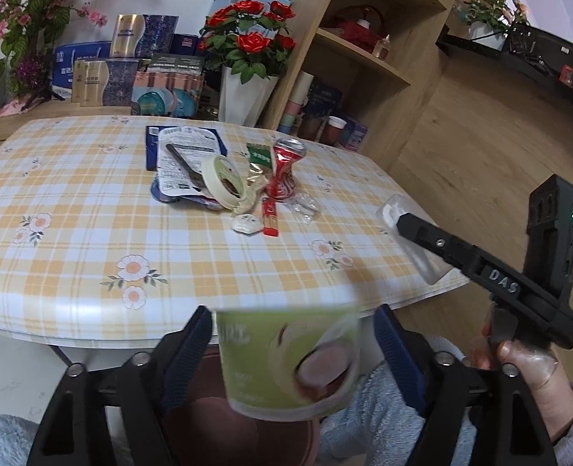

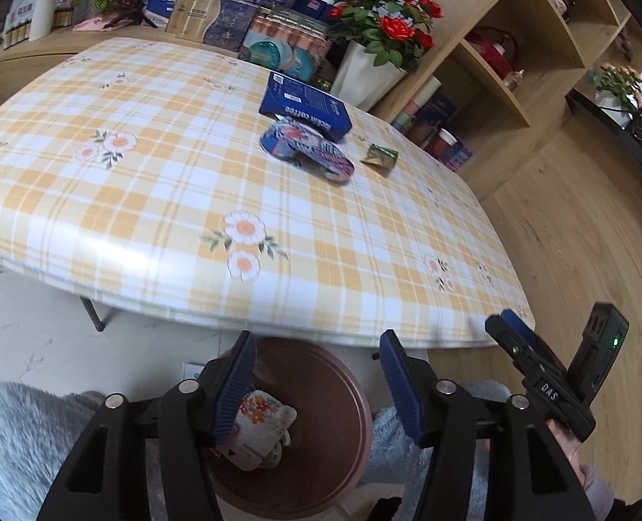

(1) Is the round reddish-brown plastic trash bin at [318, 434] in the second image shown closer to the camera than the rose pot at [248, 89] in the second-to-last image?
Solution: yes
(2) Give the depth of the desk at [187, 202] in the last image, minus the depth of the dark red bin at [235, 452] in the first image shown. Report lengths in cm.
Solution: -16.9 cm
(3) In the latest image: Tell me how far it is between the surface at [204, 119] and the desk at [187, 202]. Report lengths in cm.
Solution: 15.5 cm
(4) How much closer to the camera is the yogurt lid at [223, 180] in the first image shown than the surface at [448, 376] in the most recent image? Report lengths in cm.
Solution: 52.2 cm
